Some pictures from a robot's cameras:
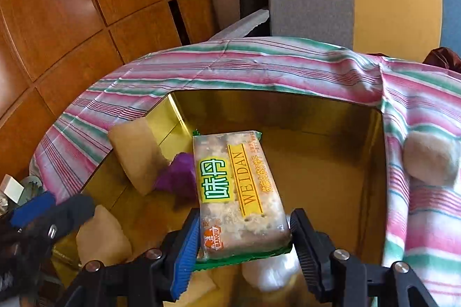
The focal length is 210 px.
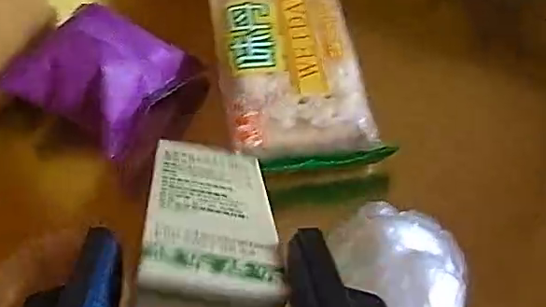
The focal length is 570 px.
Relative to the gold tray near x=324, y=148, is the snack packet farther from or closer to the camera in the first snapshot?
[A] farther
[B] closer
[B]
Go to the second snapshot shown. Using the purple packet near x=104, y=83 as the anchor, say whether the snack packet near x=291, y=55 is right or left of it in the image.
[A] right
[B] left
[A]
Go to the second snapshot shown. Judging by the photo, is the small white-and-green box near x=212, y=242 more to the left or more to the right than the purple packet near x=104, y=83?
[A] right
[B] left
[A]
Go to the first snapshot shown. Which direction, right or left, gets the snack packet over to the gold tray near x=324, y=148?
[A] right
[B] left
[A]
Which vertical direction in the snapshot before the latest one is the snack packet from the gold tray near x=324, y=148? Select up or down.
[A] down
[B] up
[A]
